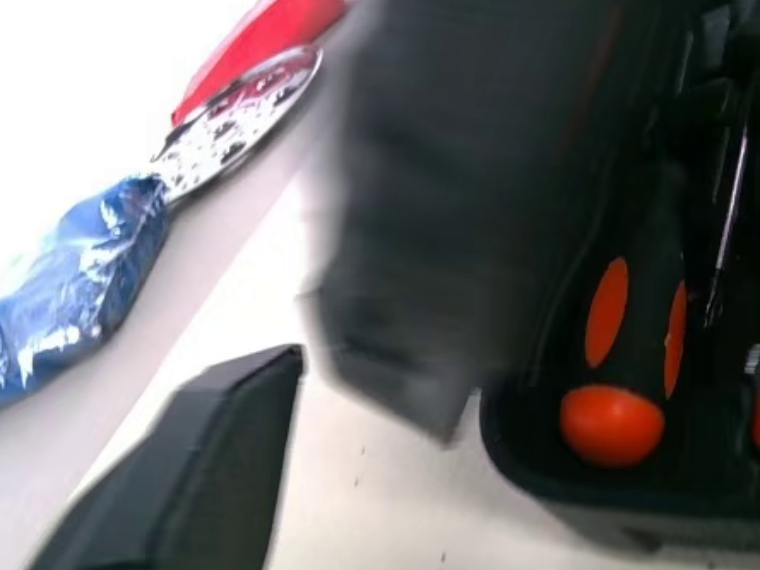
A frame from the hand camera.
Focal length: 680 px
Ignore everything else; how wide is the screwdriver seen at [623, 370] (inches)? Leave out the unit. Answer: 0.7
